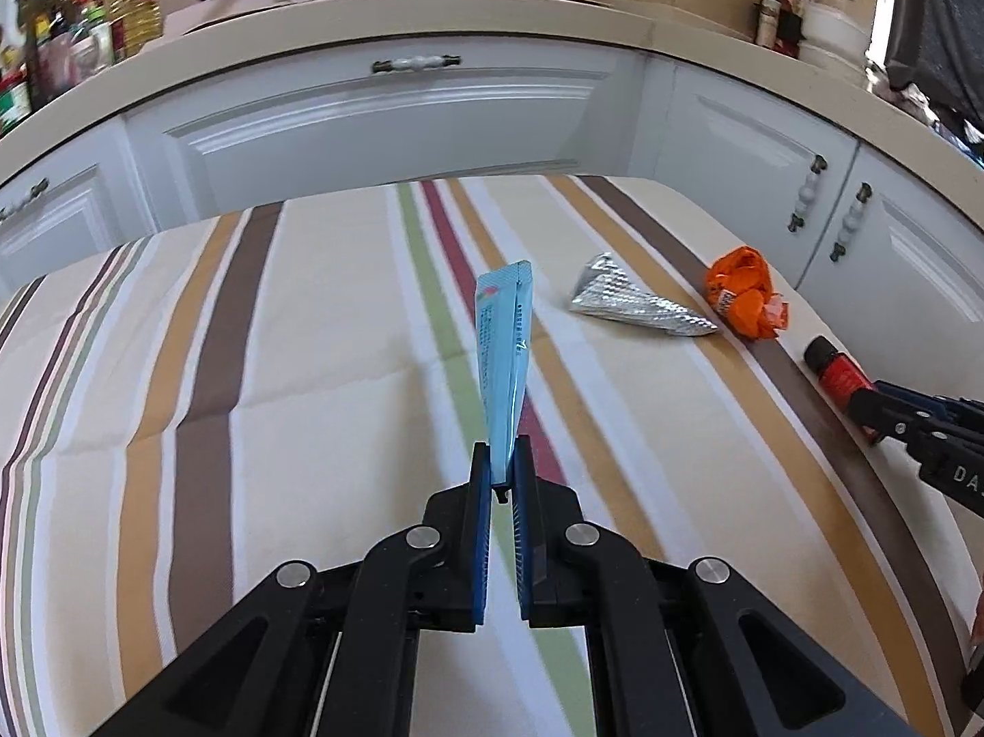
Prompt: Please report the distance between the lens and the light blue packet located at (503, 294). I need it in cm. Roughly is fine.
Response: 15 cm.

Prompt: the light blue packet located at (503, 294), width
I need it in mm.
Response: 15 mm

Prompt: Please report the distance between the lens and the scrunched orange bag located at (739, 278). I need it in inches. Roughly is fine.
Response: I'd estimate 8 in.

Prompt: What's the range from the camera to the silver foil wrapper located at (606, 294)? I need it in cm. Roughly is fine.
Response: It's about 21 cm away.

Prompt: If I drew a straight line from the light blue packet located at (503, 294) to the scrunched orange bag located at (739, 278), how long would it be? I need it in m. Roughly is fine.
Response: Estimated: 0.14 m.

